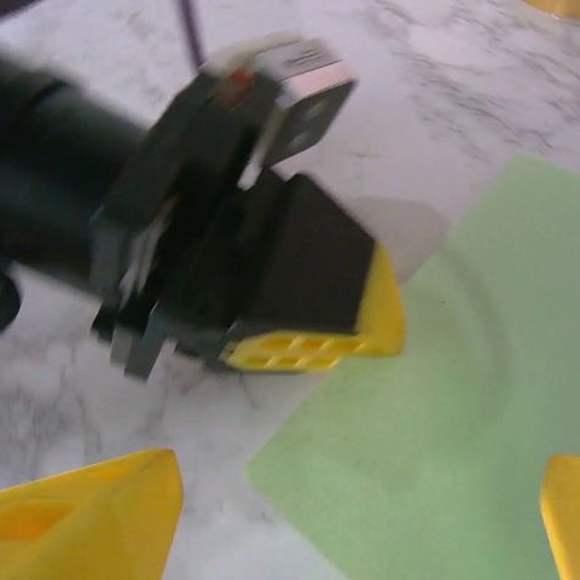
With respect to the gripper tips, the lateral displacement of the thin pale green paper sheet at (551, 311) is 0.077 m to the right.
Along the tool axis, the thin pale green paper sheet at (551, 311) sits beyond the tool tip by 0.106 m.
